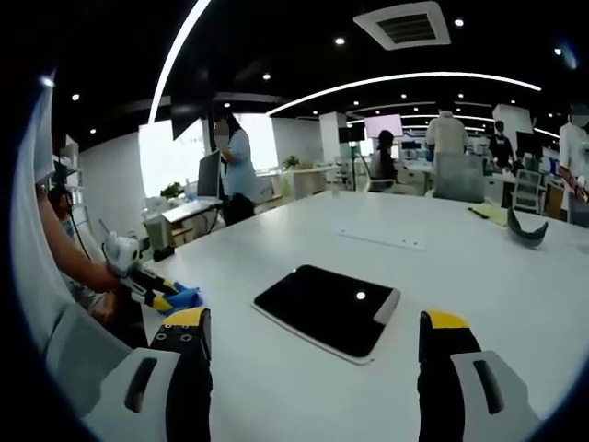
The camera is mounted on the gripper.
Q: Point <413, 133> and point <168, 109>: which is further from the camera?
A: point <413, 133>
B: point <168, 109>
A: A
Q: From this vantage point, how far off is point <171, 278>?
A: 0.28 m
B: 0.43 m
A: B
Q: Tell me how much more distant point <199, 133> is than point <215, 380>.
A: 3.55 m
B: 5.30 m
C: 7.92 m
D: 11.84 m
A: A
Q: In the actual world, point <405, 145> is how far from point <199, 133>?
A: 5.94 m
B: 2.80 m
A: A
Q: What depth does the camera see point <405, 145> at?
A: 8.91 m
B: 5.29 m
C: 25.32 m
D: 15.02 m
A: B
